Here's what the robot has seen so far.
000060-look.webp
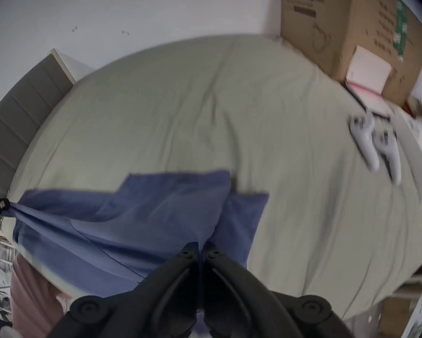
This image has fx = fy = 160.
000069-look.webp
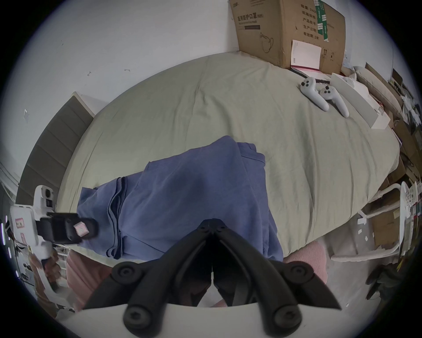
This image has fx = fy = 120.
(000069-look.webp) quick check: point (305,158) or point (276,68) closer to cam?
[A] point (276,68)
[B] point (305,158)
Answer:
B
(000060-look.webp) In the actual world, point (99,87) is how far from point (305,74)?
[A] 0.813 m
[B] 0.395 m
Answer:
A
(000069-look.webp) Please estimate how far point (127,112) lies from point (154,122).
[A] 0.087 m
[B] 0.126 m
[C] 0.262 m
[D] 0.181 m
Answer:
C
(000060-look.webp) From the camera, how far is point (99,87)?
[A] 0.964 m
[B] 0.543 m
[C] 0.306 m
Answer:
B
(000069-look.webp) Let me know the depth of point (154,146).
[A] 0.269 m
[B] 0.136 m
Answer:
A
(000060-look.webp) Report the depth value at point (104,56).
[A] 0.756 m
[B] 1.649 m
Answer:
A
